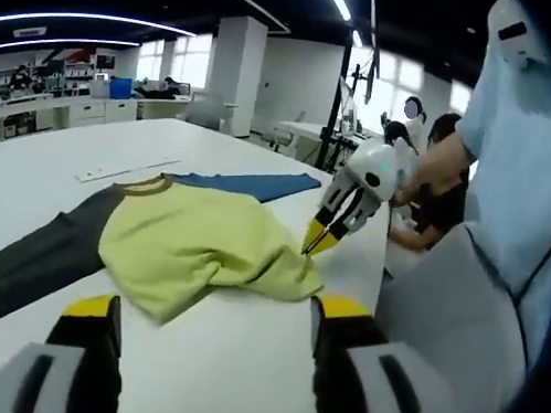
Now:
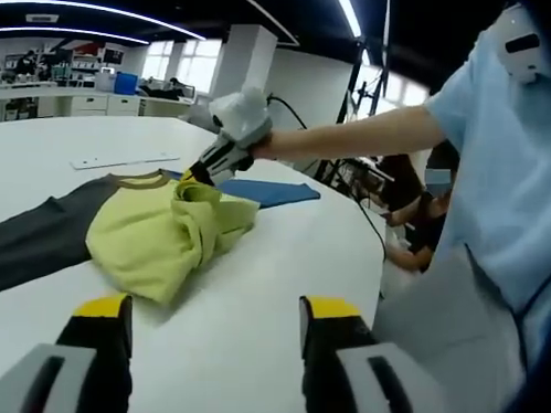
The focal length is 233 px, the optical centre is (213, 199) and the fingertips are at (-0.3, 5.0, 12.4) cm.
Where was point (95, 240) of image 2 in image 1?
[107, 249]
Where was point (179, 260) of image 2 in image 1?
[189, 262]
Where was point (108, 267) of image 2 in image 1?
[121, 275]
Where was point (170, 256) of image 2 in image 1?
[180, 260]
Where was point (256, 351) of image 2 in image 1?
[267, 344]
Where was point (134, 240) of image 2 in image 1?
[144, 246]
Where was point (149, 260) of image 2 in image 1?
[160, 265]
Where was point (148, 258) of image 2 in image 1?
[159, 264]
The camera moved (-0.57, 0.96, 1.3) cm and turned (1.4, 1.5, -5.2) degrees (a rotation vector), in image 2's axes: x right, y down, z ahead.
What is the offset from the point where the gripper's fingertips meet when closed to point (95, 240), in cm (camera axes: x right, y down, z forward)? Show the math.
Same point in image 1: (107, 249)
Lens distortion: too large to triangulate
Depth by eye ≈ 25.9 cm
Right of the camera ≈ -14.5 cm
Down from the camera ≈ 5.0 cm
Offset = (right, down, depth) − fingertips = (-14.5, 5.0, 25.9) − (-0.3, 5.0, 12.4) = (-14.2, 0.0, 13.5) cm
Between the fingers? no
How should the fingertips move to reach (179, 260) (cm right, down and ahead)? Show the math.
Same point in image 1: (189, 262)
Lens distortion: small
Without the rotation = (189, 262) rotated by (-1.4, -1.5, 5.2) degrees = (177, 266)
Disparity in y = 266 − 260 = 6 px, too small to triangulate
Depth by eye ≈ 24.9 cm
Right of the camera = (x − centre x) × depth ÷ focal length = (179 − 213) × 24.9 ÷ 233 = -3.6 cm
Down from the camera = (y − centre y) × depth ÷ focal length = (260 − 199) × 24.9 ÷ 233 = 6.5 cm
Offset = (right, down, depth) − fingertips = (-3.6, 6.5, 24.9) − (-0.3, 5.0, 12.4) = (-3.3, 1.5, 12.5) cm
Between the fingers? no
